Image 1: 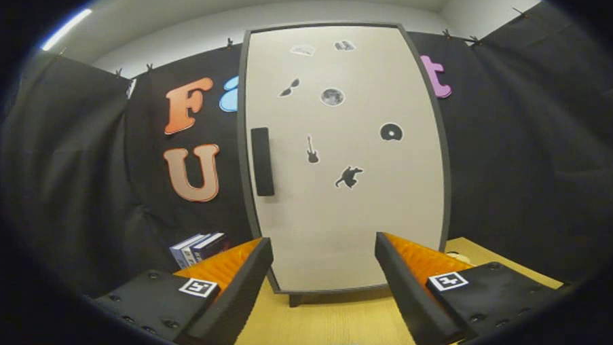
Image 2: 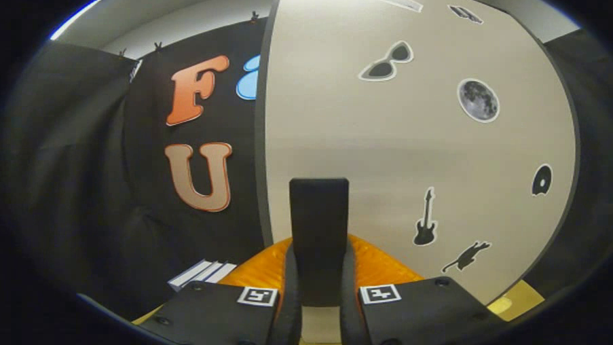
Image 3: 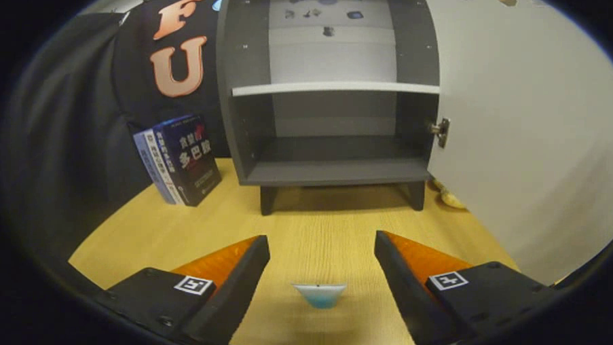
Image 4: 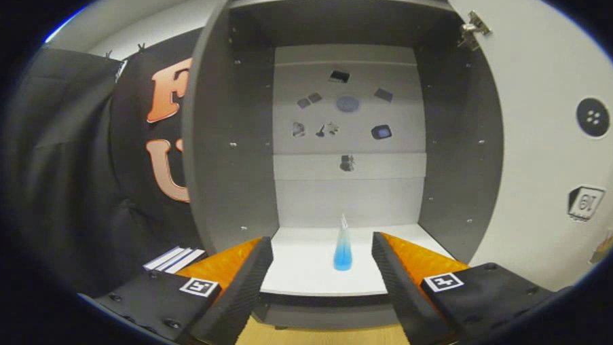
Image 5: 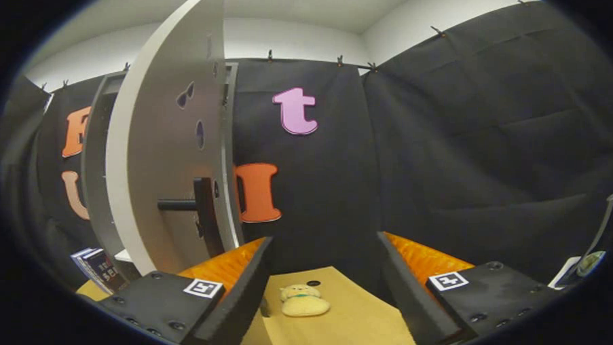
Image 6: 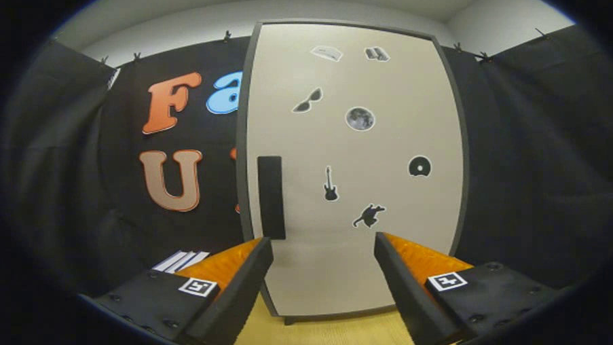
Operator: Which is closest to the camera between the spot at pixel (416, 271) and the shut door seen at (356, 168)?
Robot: The spot at pixel (416, 271) is the nearer one.
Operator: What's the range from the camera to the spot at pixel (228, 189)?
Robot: Around 0.815 meters.
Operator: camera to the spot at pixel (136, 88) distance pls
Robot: I'd estimate 0.822 meters.
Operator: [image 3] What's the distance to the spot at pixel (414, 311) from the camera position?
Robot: The depth is 0.070 meters.
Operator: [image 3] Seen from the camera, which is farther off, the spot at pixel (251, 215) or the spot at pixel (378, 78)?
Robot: It would be the spot at pixel (378, 78).
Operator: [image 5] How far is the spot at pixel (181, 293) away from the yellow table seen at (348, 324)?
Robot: Close to 0.720 meters.
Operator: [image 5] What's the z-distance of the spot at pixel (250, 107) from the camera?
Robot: Maybe 0.997 meters.
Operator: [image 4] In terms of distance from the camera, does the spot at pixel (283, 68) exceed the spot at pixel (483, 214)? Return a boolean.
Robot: True
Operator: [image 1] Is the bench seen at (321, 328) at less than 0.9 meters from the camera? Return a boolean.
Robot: True
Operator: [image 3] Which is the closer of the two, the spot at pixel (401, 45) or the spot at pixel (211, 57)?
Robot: Going with the spot at pixel (401, 45).
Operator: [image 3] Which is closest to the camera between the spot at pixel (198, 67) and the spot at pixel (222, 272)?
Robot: The nearer one is the spot at pixel (222, 272).
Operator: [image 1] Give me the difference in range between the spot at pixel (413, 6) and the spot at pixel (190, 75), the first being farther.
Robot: The spot at pixel (413, 6) sits 0.399 meters further back.
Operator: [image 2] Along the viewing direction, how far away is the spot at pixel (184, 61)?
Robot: That's 0.758 meters.
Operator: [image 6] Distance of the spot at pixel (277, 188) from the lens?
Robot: The spot at pixel (277, 188) sits about 0.330 meters away.
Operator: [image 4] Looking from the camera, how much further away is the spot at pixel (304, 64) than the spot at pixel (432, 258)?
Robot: That's about 0.364 meters.
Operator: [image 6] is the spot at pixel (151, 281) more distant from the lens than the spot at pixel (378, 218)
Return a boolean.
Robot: False
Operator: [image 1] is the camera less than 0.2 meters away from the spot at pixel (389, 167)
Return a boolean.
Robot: False
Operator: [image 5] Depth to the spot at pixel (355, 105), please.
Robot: Its depth is about 1.129 meters.
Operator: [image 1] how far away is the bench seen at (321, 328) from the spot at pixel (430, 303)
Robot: Just about 0.542 meters.
